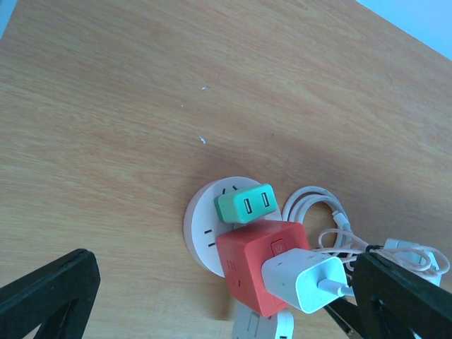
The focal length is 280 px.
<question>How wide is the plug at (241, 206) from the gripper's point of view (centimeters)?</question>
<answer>2.8 cm</answer>
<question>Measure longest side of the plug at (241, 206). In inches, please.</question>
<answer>2.2 in</answer>
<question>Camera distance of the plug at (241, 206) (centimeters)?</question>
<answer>22.8 cm</answer>
